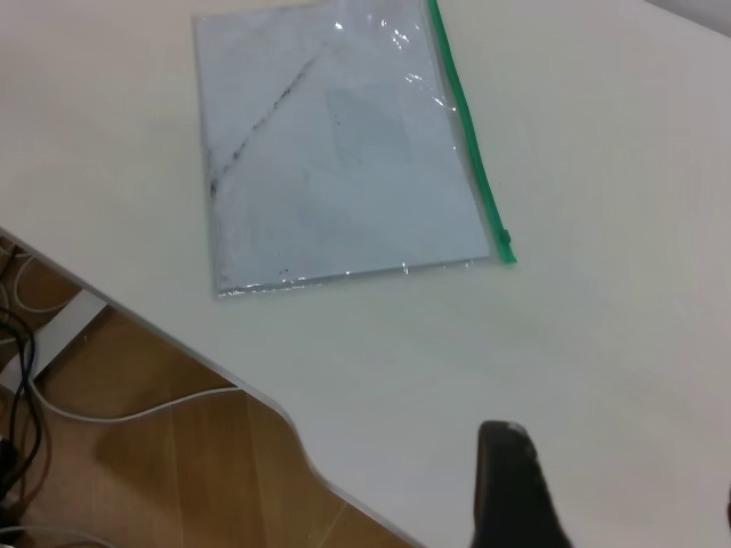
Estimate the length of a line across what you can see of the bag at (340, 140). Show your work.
Physical size ≈ 23.6 cm
Edge pixels: (204, 157), (470, 124)
Size in pixels = √((470 − 204)² + (157 − 124)²) = 268 px
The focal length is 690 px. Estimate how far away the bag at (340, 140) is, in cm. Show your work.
Distance from the camera = focal length × physical size ÷ size in pixels = 690 × 23.6 ÷ 268 = 60.8 cm
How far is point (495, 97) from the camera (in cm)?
64.4
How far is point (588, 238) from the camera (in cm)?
56.7
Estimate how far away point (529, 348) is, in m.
0.513
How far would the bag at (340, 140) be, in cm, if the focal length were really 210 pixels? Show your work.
Distance from the camera = focal length × physical size ÷ size in pixels = 210 × 23.6 ÷ 268 = 18.5 cm
